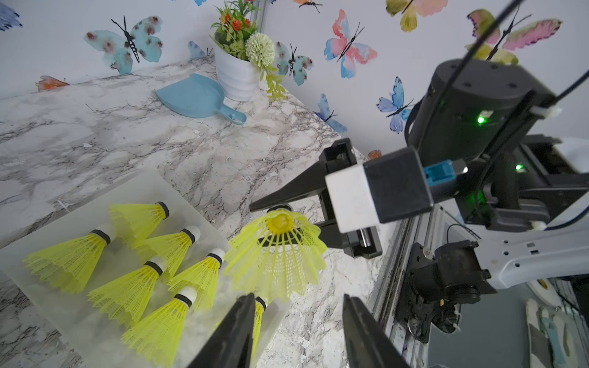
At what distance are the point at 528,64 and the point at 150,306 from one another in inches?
30.26

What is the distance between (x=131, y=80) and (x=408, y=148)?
0.594m

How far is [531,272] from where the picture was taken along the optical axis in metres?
0.280

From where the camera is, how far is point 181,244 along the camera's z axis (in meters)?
0.301

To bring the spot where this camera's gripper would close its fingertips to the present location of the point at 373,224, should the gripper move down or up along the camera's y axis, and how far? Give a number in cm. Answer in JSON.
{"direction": "up", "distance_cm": 3.3}

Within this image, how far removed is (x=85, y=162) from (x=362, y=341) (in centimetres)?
47.0

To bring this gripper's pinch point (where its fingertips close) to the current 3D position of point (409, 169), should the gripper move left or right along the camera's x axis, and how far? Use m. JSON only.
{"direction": "right", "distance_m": 0.055}

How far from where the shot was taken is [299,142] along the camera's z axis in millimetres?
563

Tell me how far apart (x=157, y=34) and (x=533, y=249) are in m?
0.782

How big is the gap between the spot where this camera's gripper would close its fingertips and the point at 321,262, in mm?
67

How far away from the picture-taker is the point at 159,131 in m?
0.423

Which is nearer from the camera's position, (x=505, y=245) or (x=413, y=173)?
(x=413, y=173)

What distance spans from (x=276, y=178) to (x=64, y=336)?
1.212 feet

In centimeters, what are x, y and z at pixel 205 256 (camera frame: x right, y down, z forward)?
(-14.9, 10.4, 33.4)

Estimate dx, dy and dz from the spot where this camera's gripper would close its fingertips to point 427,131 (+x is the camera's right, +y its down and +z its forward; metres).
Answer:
(0.095, -0.089, 0.056)

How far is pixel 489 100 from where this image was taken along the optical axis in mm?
132

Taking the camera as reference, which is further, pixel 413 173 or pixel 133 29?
pixel 133 29

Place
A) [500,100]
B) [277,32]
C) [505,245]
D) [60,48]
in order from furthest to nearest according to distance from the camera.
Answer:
[277,32], [60,48], [505,245], [500,100]

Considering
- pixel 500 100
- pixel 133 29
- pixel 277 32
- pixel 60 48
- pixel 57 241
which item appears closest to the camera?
pixel 500 100

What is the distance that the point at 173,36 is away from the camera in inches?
19.71

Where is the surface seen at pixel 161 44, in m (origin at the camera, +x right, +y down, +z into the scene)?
(-0.322, -0.319, 0.491)

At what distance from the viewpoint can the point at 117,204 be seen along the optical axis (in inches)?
11.26

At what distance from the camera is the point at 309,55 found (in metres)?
0.646

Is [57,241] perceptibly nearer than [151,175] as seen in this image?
Yes

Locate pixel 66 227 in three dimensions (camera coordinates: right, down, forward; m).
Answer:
(-0.292, 0.047, 0.260)

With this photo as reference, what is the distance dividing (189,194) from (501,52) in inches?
26.53

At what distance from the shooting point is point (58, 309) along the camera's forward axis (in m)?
0.247
